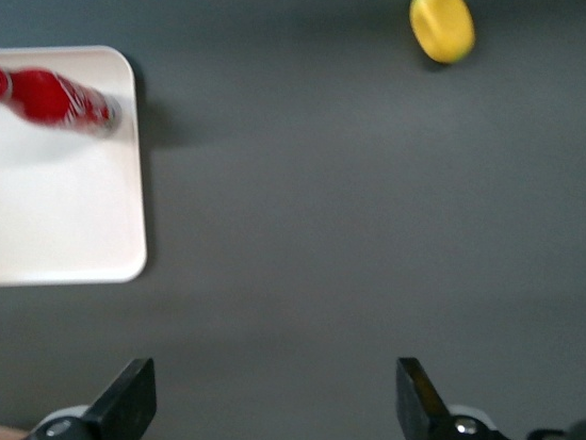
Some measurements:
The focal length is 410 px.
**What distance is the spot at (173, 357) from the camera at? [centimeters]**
49.4

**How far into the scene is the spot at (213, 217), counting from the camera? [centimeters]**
48.2

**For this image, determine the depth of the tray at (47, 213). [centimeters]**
47.7

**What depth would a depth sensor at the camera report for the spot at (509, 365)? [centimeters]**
50.2

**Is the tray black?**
No, it's white.

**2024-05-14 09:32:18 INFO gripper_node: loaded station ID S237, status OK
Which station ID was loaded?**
The station ID loaded was S237.

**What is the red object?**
A bottle.

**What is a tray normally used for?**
It is used for holding or carrying things.

